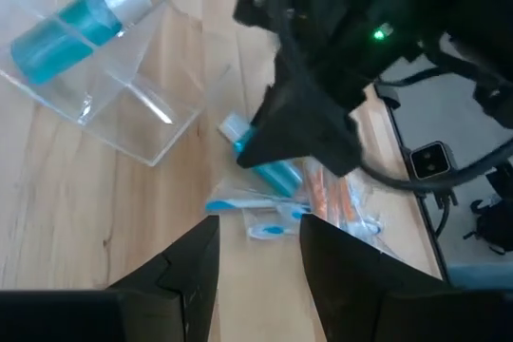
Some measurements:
How far left/right must the TCP travel to sit in line with the white cap seen at <235, 126>? 11 mm left
Robot self-check: advance 400 mm in gripper direction; still short of the white cap seen at <235, 126>? no
